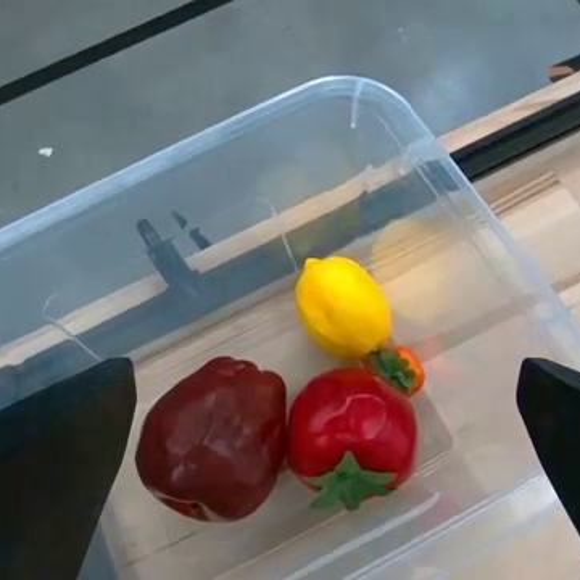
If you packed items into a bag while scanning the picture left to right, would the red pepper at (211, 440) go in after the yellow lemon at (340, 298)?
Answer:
No
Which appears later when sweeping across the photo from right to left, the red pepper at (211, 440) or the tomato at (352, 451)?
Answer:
The red pepper
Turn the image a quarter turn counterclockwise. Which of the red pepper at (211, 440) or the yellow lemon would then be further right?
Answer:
The red pepper
